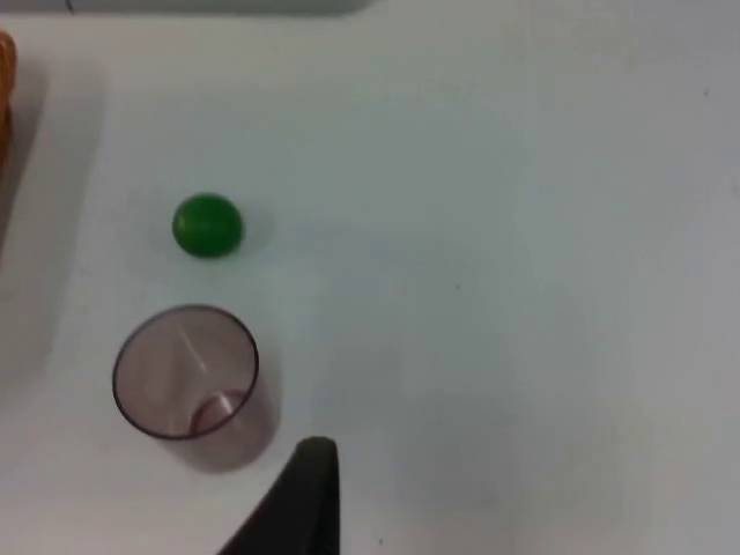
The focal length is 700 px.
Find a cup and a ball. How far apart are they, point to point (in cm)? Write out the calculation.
Cup: pixel (187, 383), depth ≈ 40.8 cm
Ball: pixel (206, 226), depth ≈ 45.7 cm
Gap across the image ≈ 9.6 cm
Depth gap = 45.7 - 40.8 = 4.9 cm
Straight-line distance = √(gap across the image² + depth gap²) = √(9.6² + 4.9²) = 10.8 cm
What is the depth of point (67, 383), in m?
0.442
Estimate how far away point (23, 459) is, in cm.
41.9
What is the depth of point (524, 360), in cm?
44.1
